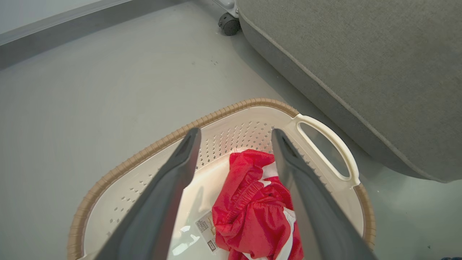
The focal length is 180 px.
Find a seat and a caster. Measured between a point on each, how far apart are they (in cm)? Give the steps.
Seat: at (360, 65), depth: about 26.8 cm
Caster: at (229, 25), depth: about 50.4 cm
Difference in the image plane: about 28.1 cm
Depth difference = 50.4 - 26.8 = 23.6 cm
Total distance = sqrt(difference in the image plane^2 + depth difference^2) = sqrt(28.1^2 + 23.6^2) = 36.7 cm
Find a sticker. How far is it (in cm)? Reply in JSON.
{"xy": [206, 230], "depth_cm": 29.2}
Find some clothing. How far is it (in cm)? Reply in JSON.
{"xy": [249, 202], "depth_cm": 25.4}
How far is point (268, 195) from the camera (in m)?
0.26
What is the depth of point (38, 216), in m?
0.27
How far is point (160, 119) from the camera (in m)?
0.39
